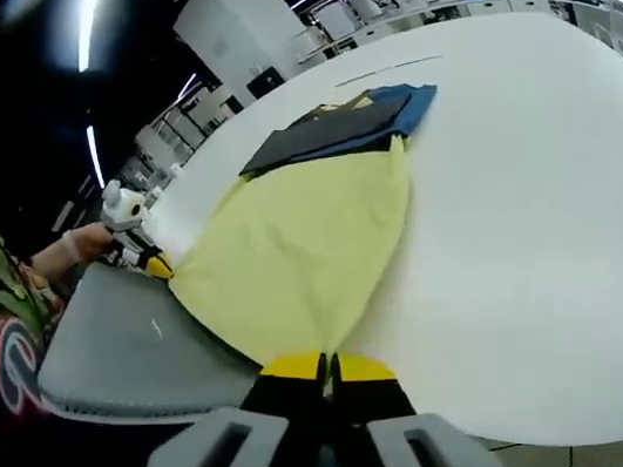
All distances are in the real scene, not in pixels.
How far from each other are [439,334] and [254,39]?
309.3 centimetres

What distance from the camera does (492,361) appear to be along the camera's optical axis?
0.085 meters

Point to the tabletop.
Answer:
(544, 196)

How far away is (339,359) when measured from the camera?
0.318ft

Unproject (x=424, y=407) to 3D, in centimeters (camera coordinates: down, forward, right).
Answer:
(8.7, 9.1, 5.5)

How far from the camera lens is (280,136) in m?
0.445

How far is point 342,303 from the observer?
15.4 cm

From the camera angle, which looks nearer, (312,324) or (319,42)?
(312,324)

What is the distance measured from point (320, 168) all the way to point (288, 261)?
0.130 meters

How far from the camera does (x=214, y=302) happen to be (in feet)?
0.801

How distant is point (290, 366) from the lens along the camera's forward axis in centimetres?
9.0

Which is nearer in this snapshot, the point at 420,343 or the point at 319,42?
the point at 420,343

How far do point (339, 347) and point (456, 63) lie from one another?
0.456 m

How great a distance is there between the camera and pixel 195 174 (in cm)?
91.9

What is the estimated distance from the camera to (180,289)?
0.315 meters

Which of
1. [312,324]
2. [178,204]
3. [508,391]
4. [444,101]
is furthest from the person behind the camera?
[178,204]

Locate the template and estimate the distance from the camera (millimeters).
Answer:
(338, 124), 337 millimeters

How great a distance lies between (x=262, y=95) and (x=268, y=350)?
120.15 inches

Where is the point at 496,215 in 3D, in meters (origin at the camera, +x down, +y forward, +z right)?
(-0.012, 0.129, 0.121)
